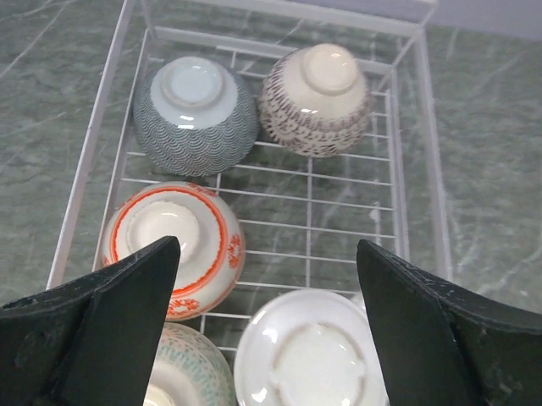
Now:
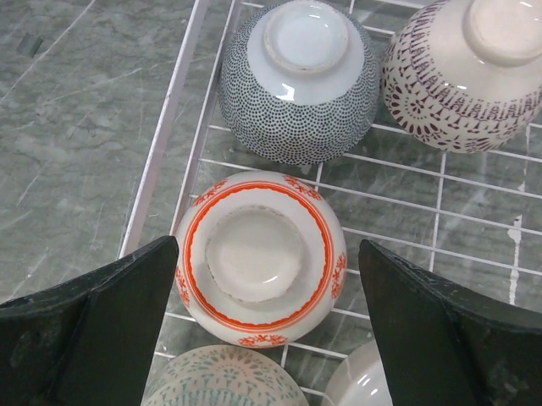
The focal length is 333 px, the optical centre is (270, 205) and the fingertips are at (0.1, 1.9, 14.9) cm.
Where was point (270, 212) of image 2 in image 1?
[173, 204]
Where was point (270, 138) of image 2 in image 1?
[175, 156]
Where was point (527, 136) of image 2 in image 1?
[374, 144]
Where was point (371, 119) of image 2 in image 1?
[253, 138]
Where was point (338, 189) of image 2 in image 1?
[235, 191]
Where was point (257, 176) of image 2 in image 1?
[166, 184]
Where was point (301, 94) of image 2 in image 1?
[193, 121]
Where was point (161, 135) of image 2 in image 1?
[84, 161]
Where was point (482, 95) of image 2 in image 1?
[322, 114]
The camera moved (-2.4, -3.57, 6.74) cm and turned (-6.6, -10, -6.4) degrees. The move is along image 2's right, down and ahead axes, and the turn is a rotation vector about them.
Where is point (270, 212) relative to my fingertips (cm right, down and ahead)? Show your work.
Match in image 1: (173, 204)
Lens distortion: small
Without the rotation = (173, 204) rotated by (6.6, 10, 6.4) degrees = (236, 159)
Parallax in y = 159 - 212 = -53 px
Pixels from centre = 159 - 205 = -46 px
Depth = (focal length * move down - pixels from centre * move ahead) / parallax = (333 * (-3.57) - (-46) * 6.74) / (-53) = (-1188.81 - (-310.04)) / (-53) = -878.77 / (-53) = 16.6 cm
Right of the camera = (x - centre x) * depth / focal length = (270 - 270) * 16.6 / 333 = 0.0 cm
Down from the camera = (y - centre y) * depth / focal length = (212 - 205) * 16.6 / 333 = 0.3 cm
Offset = (right, down, depth) - fingertips = (0.0, 0.3, 16.6) - (0.1, 1.9, 14.9) = (-0.1, -1.6, 1.7) cm
Would the fingertips close on that exact spot? no
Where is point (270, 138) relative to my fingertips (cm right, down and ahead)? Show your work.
Match in image 1: (175, 156)
Lens distortion: small
Without the rotation = (175, 156) rotated by (6.6, 10, 6.4) degrees = (242, 111)
Parallax in x = 242 - 270 = -28 px
Pixels from centre = 242 - 270 = -28 px
Depth = (focal length * move right - pixels from centre * move ahead) / parallax = (333 * (-2.4) - (-28) * 6.74) / (-28) = (-799.2 - (-188.72)) / (-28) = -610.48 / (-28) = 21.8 cm
Right of the camera = (x - centre x) * depth / focal length = (270 - 270) * 21.8 / 333 = 0.0 cm
Down from the camera = (y - centre y) * depth / focal length = (138 - 205) * 21.8 / 333 = -4.4 cm
Offset = (right, down, depth) - fingertips = (0.0, -4.4, 21.8) - (0.1, 1.9, 14.9) = (-0.1, -6.3, 6.9) cm
Would the fingertips close on that exact spot? no
